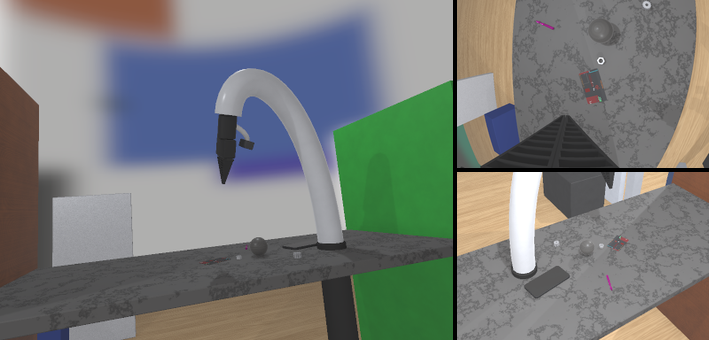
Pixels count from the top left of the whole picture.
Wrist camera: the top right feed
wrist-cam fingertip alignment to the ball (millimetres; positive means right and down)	57, -104
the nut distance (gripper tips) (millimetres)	228
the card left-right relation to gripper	right
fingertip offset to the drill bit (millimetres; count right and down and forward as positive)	-78, -139, 271
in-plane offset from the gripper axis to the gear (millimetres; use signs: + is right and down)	165, -170
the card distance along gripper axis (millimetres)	227
